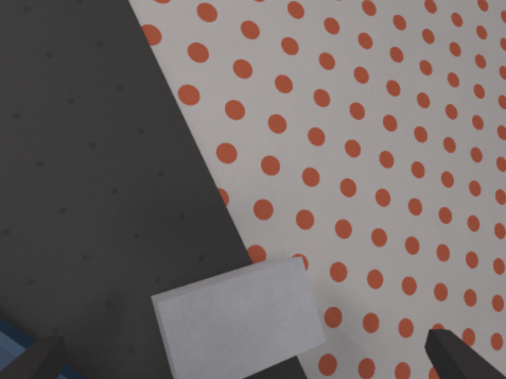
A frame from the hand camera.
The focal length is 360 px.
How far forward of the tool tip is the surface at (384, 348), along the tool axis?
around 9.5 cm
In the photo, does the surface at (420, 69) appear to the left of the hand? Yes or no?
no
On which side, left or right, of the fingers is the surface at (384, 348)?
right
How far the fingers are from the block?
around 5.6 cm
How much approach distance remains between the fingertips and the surface at (420, 69)?
around 22.0 cm
In the hand cam, gripper up or down to aim squarely at the surface at (384, 348)?
down
